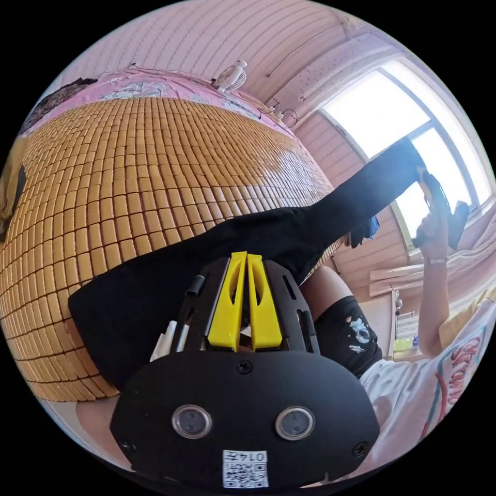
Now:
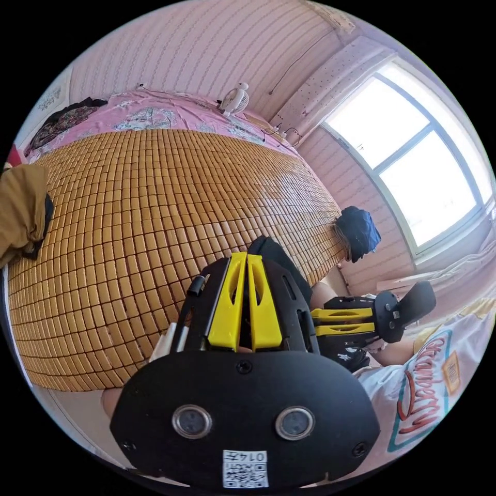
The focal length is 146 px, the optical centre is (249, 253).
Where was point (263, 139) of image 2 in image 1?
[259, 117]
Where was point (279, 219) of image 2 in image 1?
[280, 192]
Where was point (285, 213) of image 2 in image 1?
[286, 187]
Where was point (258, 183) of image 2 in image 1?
[255, 154]
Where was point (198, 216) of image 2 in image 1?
[185, 179]
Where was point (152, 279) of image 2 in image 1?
[118, 254]
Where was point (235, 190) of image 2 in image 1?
[230, 157]
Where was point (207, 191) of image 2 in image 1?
[197, 154]
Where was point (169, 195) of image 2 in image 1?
[151, 155]
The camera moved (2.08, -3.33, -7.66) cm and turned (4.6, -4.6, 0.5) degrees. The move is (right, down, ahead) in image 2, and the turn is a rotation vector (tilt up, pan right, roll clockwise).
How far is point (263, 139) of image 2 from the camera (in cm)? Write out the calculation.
Same point in image 1: (259, 117)
Lens distortion: too large to triangulate
Depth ≈ 84.3 cm
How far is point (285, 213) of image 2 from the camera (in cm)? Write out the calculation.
Same point in image 1: (286, 187)
Lens distortion: too large to triangulate
Depth ≈ 54.0 cm
